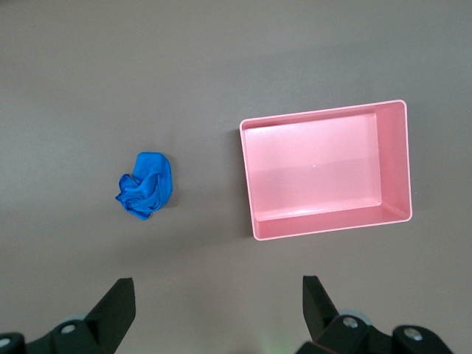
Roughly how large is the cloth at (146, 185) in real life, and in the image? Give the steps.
Real span ≈ 14.7 cm
Edges: (127, 211), (167, 158)
Apparent span = √((167 - 127)² + (211 - 158)²) = 66 px
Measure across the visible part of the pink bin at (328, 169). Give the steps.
Real span ≈ 33.7 cm
Edges: (247, 180), (408, 160)
Apparent span = √((408 - 247)² + (180 - 160)²) = 162 px
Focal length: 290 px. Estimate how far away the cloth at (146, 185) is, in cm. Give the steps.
Distance from the camera = focal length × real span / apparent span = 290 × 14.7 / 66 = 64.6 cm
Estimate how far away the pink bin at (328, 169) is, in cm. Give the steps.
Distance from the camera = focal length × real span / apparent span = 290 × 33.7 / 162 = 60.3 cm
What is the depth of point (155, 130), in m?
0.641
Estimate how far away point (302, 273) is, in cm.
68.8
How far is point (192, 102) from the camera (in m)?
0.633
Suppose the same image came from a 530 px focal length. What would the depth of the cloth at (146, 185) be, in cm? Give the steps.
Distance from the camera = focal length × real span / apparent span = 530 × 14.7 / 66 = 118.0 cm
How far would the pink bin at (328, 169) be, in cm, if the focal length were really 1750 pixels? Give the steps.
Distance from the camera = focal length × real span / apparent span = 1750 × 33.7 / 162 = 364.0 cm
